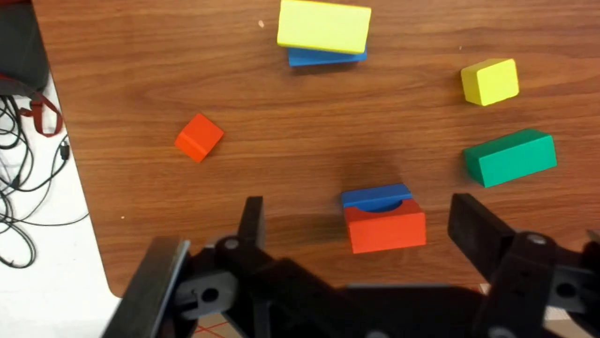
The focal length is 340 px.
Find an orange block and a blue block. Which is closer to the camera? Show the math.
Orange block: pixel (387, 230), depth: about 28.0 cm
Blue block: pixel (375, 193), depth: about 31.5 cm
Depths: 28.0 < 31.5
Closer to the camera: orange block
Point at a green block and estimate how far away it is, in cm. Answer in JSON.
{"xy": [513, 162], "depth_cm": 29.1}
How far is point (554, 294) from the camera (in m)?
0.11
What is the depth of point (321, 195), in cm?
33.4
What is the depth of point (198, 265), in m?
0.11
